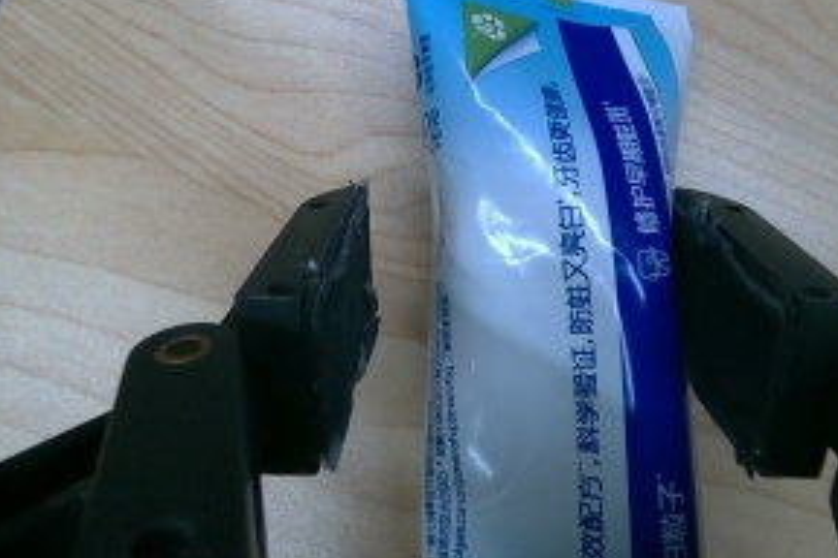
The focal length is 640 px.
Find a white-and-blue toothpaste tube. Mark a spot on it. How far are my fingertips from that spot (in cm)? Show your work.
Where the fingertips would meet: pixel (517, 251), depth: about 11.2 cm
White-and-blue toothpaste tube: pixel (548, 53), depth: about 10.2 cm
Ahead = object depth - fingertip depth = 10.2 - 11.2 = -1.0 cm
Right of the fingertips: about 0.4 cm
Down from the fingertips: about -3.3 cm
Total distance = sqrt(ahead^2 + right^2 + down^2) = sqrt((-1.0)^2 + 0.4^2 + (-3.3)^2) = 3.5 cm
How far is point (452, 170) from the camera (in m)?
0.10
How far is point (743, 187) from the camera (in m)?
0.13
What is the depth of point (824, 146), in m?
0.13
